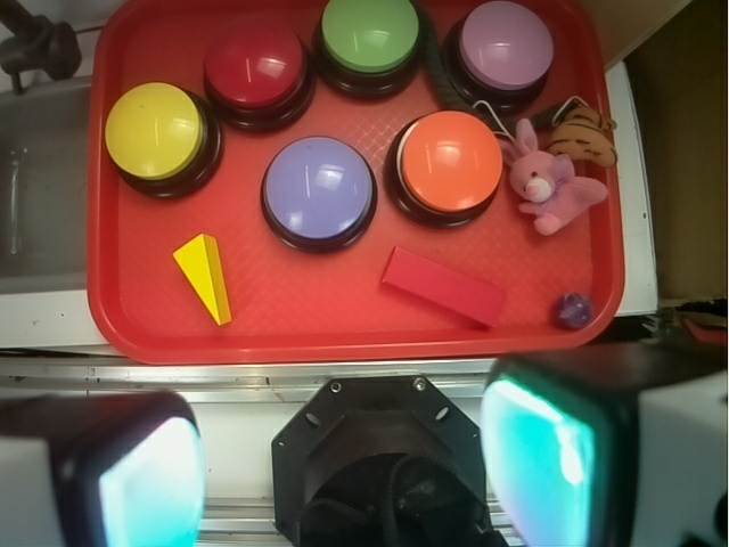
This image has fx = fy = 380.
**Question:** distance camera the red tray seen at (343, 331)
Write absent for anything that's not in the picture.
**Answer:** 26.9cm

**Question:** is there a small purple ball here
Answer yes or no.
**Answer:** yes

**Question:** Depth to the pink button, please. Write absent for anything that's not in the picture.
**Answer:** 25.5cm

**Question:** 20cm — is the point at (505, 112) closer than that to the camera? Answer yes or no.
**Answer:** no

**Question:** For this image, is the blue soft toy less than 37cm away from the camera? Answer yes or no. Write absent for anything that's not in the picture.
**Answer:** absent

